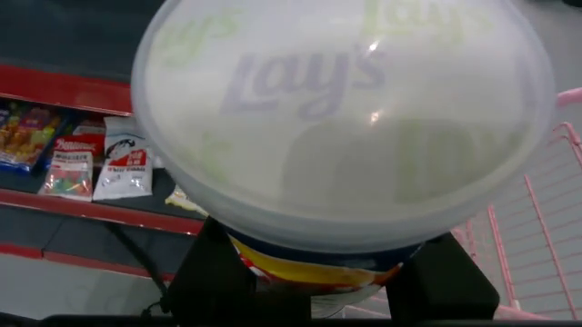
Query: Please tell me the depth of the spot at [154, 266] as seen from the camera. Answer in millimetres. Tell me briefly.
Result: It's roughly 1035mm from the lens.
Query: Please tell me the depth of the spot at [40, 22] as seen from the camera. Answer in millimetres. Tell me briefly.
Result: It's roughly 407mm from the lens.
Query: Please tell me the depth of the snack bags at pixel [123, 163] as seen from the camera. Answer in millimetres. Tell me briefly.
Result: It's roughly 721mm from the lens.
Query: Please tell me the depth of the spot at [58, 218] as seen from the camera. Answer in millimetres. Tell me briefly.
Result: It's roughly 1080mm from the lens.
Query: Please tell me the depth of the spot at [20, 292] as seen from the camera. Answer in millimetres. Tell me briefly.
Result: It's roughly 1034mm from the lens.
